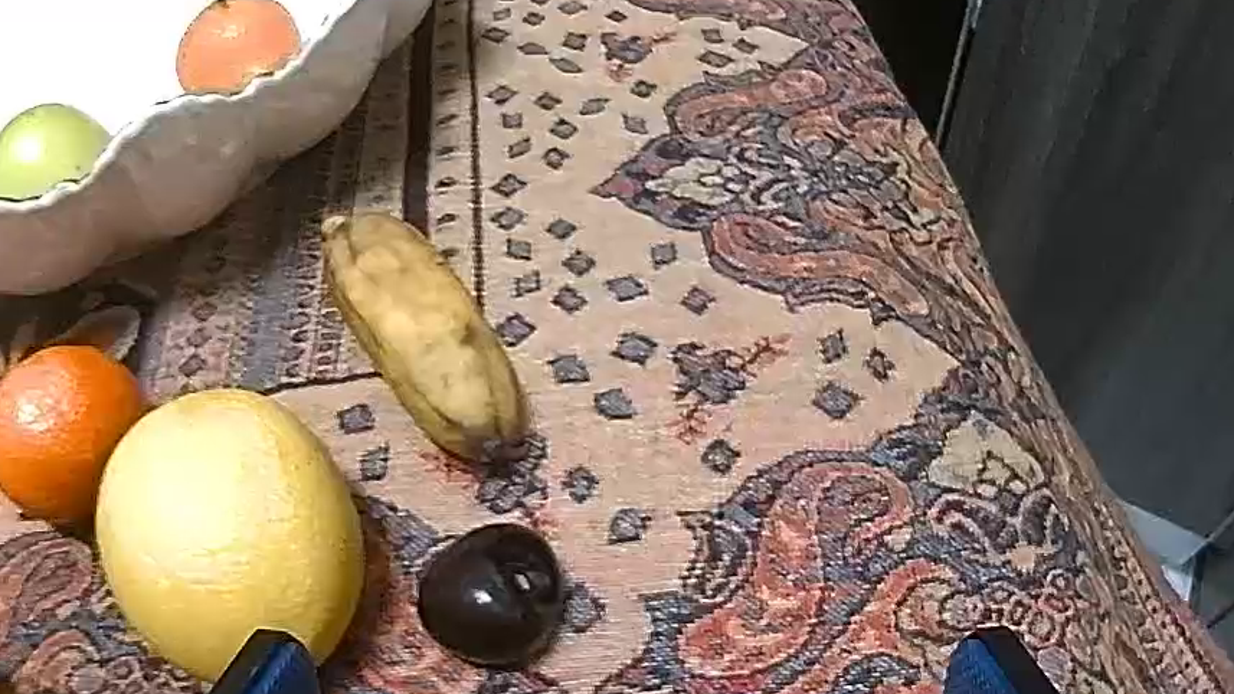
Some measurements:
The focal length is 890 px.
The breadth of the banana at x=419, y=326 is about 2.8 cm.
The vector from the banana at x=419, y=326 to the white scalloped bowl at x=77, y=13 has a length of 30.1 cm.
